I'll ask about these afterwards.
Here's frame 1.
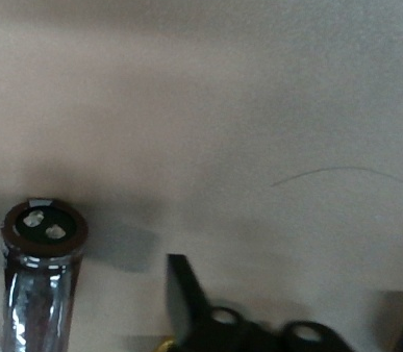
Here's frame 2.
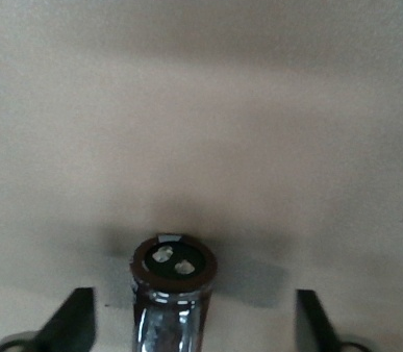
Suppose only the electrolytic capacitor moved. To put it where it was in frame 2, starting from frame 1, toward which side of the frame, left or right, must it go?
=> right
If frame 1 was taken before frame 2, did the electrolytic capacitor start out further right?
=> no
